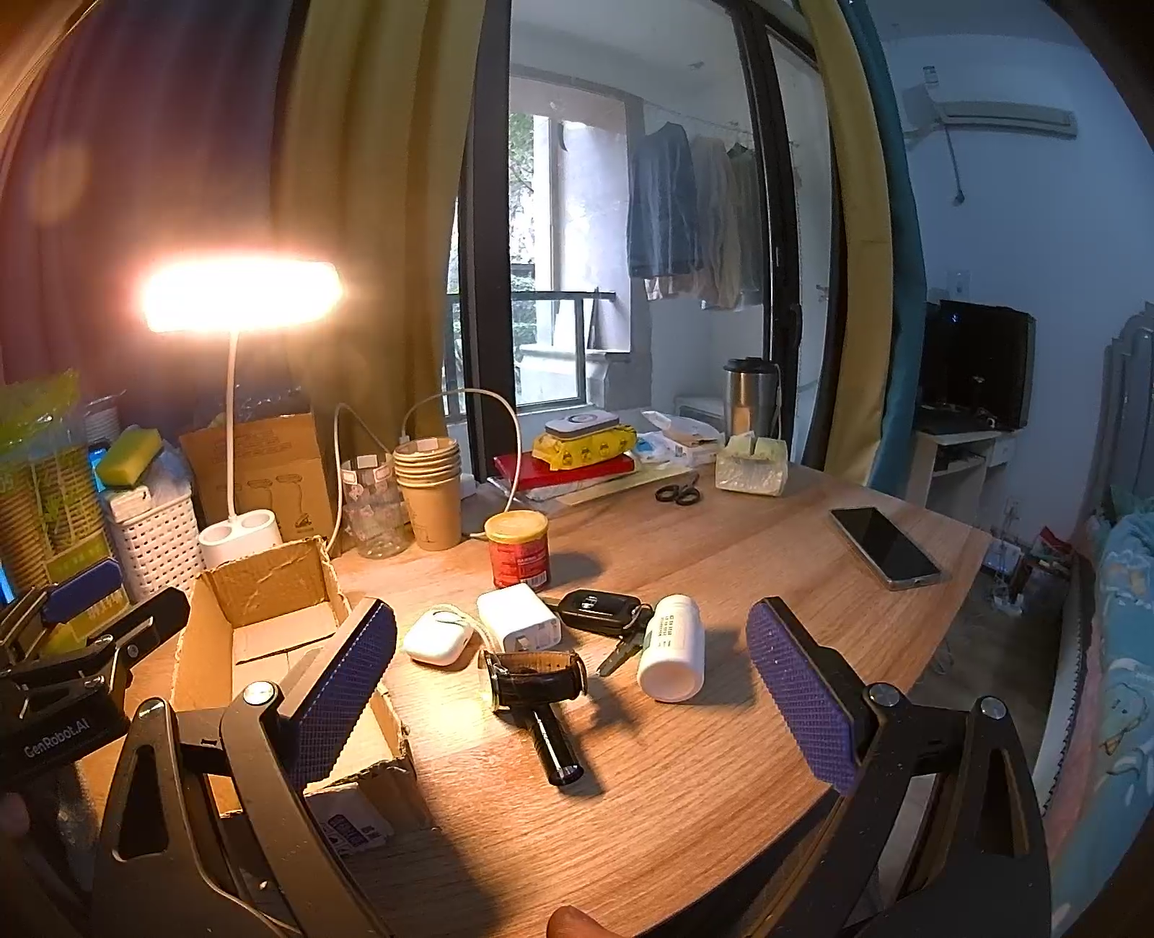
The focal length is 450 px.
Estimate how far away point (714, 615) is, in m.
0.35
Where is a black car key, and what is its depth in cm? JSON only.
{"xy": [619, 617], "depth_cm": 32.5}
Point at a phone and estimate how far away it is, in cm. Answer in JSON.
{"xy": [895, 558], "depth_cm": 36.5}
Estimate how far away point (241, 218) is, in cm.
34.5
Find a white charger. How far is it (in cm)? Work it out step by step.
Pixel: (514, 613)
Opposite edges: (487, 628), (551, 611)
Size in pixels = sqrt((551 - 487)^2 + (628 - 611)^2) = 66 px
Real size: about 5.0 cm
Depth = focal length * real size / size in pixels = 450 * 5.0 / 66 = 34.1 cm
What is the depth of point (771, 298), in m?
1.05
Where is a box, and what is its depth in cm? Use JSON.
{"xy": [278, 454], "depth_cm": 39.2}
